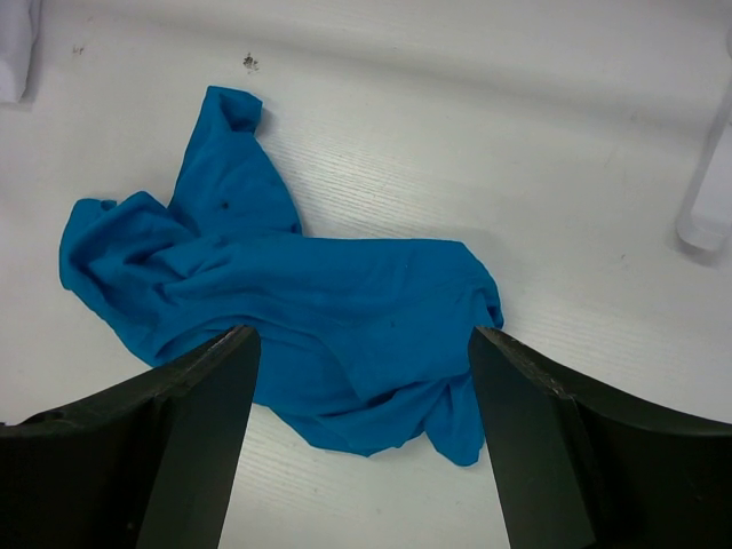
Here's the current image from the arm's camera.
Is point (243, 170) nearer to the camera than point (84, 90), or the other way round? The closer one is point (243, 170).
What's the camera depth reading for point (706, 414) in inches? 13.2 inches.
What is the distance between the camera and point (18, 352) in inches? It's about 17.3 inches away.
